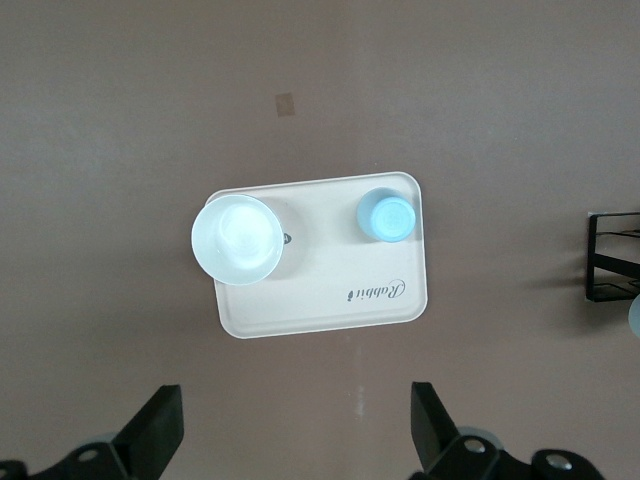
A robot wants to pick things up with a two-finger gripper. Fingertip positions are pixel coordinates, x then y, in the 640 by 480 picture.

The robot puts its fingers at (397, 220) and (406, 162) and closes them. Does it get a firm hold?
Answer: No

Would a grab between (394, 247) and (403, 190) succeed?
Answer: Yes

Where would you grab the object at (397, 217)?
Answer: [[372, 246], [404, 190]]

